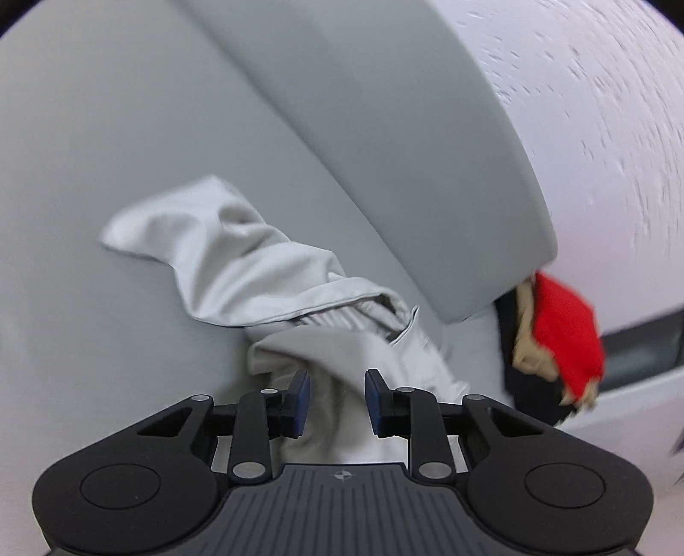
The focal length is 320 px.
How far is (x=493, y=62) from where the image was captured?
0.347 m

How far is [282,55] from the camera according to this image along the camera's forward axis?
290 millimetres

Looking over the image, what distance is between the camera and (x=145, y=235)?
168mm

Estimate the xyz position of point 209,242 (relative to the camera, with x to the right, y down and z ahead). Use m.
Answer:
(-0.084, -0.036, 0.180)

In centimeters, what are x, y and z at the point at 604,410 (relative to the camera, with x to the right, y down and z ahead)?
(93.9, 39.8, 81.3)

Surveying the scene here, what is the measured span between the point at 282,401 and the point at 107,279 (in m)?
0.131

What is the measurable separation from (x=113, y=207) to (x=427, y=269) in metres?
0.388

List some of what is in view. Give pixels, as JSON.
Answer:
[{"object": "white rough-textured wall", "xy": [599, 107]}, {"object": "pale grey upholstered sofa seat", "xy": [64, 171]}]

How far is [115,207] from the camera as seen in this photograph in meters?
0.155

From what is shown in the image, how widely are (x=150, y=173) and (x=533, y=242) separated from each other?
0.489 metres

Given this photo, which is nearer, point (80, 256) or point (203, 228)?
point (80, 256)

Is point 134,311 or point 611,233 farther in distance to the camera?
point 611,233

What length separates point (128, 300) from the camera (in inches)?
5.98

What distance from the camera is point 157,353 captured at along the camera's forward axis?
0.157m

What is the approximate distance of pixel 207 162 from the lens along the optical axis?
0.222m

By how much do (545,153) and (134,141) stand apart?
0.565 meters

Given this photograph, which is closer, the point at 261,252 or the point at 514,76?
the point at 261,252

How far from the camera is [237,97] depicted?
0.262 m
